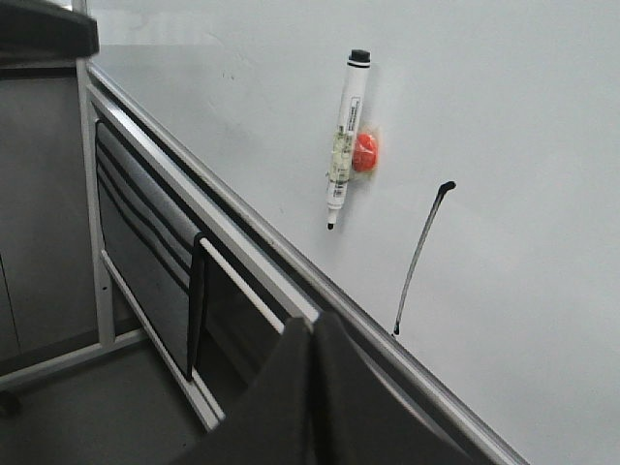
what depth is the surface at (107, 105) at
No need to be exact. Tell me briefly.
=> Its depth is about 787 mm.
what depth is the surface at (473, 382) at
No need to be exact. Tell me briefly.
=> Its depth is about 320 mm.
what depth is the surface at (500, 197) at
No need to be exact. Tell me briefly.
=> Its depth is about 274 mm.
what depth is the surface at (54, 321) at
No need to be exact. Tell me briefly.
=> Its depth is about 1128 mm.
what depth is the surface at (292, 111) at
No need to be exact. Tell me briefly.
=> Its depth is about 406 mm.
what depth is the surface at (404, 434) at
No need to be exact. Tell me briefly.
=> Its depth is about 67 mm.
